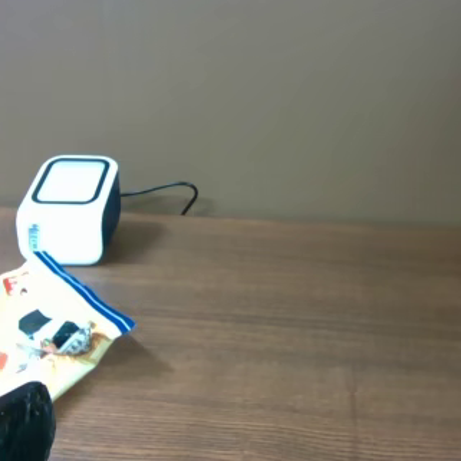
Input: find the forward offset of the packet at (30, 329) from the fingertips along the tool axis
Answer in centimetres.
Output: 20.5 centimetres.
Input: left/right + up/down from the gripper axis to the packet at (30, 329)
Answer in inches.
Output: Left: 7.1 inches; down: 5.2 inches.
